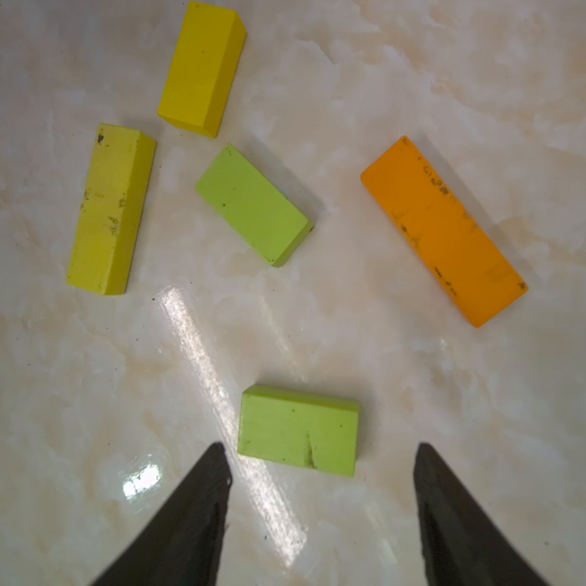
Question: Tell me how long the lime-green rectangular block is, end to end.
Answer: about 6.0 cm

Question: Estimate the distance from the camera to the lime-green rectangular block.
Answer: about 16.1 cm

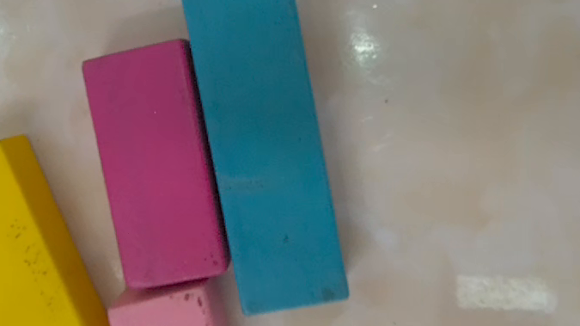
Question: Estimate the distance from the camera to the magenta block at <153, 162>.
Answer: about 15.6 cm

